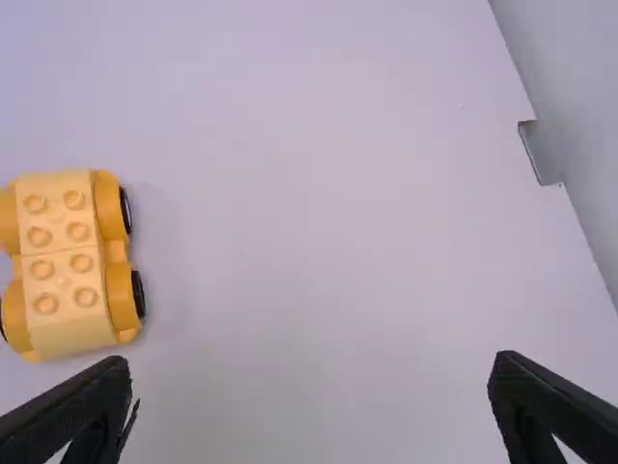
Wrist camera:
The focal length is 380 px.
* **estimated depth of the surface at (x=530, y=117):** 0.36 meters
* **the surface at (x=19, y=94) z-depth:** 0.22 meters
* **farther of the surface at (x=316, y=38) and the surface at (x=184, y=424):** the surface at (x=316, y=38)
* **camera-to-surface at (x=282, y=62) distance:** 0.29 meters
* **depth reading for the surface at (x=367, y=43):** 0.32 meters
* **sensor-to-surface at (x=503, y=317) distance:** 0.29 meters
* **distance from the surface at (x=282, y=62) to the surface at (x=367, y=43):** 0.08 meters
